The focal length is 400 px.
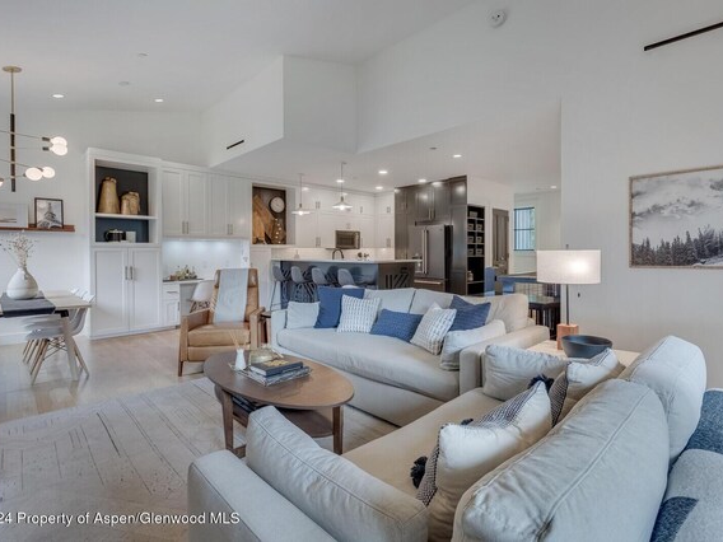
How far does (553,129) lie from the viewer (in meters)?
4.45

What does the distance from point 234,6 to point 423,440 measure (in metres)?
4.11

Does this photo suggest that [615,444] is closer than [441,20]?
Yes

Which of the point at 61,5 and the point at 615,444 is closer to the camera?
the point at 615,444

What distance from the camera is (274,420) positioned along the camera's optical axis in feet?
3.98

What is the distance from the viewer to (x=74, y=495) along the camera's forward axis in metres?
2.10

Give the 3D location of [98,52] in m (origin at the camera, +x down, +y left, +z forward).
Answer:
(-2.28, 2.74, 4.30)

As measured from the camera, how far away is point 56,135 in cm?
586

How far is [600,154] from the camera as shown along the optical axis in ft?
11.5

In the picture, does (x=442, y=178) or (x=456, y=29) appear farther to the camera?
(x=442, y=178)

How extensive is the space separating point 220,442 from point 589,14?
4.52 meters

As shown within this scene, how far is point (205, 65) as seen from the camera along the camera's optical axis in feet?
16.6

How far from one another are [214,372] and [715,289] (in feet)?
12.2

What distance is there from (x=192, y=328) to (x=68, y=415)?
1.32 m

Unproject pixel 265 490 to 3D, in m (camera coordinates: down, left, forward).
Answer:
(0.55, 0.24, 1.01)

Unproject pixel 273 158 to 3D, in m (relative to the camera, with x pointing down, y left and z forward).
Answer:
(-1.71, 1.34, 6.19)

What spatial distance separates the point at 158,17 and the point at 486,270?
6.30 metres

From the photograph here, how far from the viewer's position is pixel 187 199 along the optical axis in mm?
6854

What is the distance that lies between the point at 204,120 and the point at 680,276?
707cm

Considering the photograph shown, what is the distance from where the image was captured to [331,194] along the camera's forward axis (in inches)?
345

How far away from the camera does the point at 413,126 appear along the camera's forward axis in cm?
491

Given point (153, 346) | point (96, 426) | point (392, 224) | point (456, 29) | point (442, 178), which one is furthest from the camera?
point (392, 224)

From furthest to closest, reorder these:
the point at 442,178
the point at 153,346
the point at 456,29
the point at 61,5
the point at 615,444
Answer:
1. the point at 442,178
2. the point at 153,346
3. the point at 456,29
4. the point at 61,5
5. the point at 615,444
